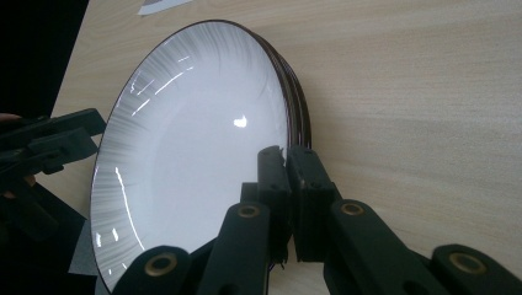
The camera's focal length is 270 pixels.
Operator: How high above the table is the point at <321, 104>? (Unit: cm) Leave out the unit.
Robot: 0.0
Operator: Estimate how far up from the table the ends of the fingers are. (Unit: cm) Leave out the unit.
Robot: 5.3
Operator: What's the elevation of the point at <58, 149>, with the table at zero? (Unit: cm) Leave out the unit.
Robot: 7.6
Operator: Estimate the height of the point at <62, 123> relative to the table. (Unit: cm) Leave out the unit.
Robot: 6.9
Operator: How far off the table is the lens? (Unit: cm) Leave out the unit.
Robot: 14.8
